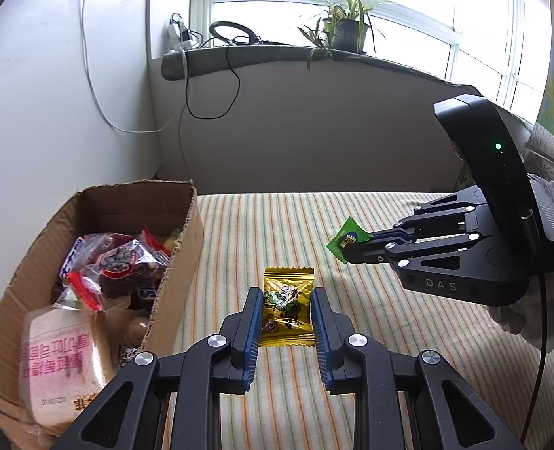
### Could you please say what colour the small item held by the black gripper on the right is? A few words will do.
Mostly green

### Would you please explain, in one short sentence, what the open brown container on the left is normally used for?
It is normally used for holding, storing or carrying items.

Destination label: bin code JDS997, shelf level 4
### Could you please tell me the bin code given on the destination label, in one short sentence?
The bin code is JDS997.

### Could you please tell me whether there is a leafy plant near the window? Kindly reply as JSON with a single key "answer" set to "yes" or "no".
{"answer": "yes"}

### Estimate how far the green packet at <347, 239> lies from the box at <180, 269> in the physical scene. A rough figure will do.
13 centimetres or so.

